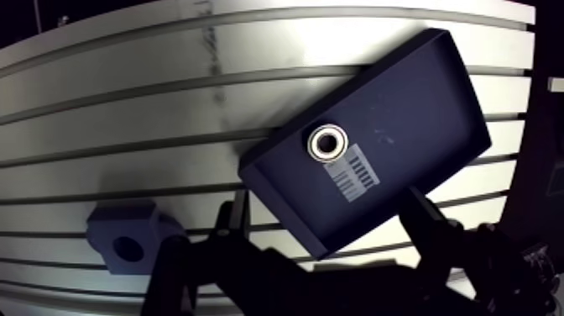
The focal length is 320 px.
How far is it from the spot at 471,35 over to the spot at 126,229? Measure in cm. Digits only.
37.8
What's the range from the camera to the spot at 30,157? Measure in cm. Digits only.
28.5
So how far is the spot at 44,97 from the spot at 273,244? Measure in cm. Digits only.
27.8
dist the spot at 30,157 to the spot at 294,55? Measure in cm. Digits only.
29.8
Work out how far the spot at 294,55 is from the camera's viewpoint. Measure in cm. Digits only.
24.9
